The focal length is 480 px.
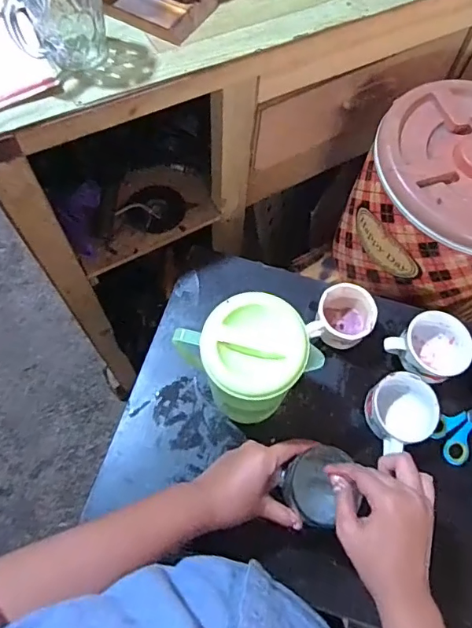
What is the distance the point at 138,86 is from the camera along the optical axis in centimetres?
49.6

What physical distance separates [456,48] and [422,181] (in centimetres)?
34.0

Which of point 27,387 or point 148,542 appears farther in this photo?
point 27,387

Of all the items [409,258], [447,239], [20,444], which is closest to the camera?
[447,239]

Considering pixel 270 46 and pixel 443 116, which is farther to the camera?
pixel 443 116

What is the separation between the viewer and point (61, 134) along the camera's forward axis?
49.6cm

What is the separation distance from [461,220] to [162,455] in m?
0.48

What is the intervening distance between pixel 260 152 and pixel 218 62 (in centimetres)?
20.6

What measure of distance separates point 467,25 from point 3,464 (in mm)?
1452

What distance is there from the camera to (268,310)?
0.51 meters

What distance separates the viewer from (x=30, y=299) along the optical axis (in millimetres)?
1514

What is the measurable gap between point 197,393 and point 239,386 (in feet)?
0.67

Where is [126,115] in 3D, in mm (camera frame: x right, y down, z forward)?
(-124, -226, 518)

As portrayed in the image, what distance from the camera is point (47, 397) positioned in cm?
141.6

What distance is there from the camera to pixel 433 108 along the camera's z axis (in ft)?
2.05

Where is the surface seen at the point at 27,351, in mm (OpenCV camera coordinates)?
(-603, 95, 1477)

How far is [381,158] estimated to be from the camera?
59.5cm

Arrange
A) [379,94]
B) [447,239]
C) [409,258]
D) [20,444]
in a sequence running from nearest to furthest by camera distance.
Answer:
[447,239], [409,258], [379,94], [20,444]

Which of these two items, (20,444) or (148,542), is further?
(20,444)

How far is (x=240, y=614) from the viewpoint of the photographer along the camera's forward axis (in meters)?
0.39

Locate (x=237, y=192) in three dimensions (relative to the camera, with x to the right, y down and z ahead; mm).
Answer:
(4, -206, 783)

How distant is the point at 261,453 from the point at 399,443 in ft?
0.60

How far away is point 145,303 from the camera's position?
101.4 cm
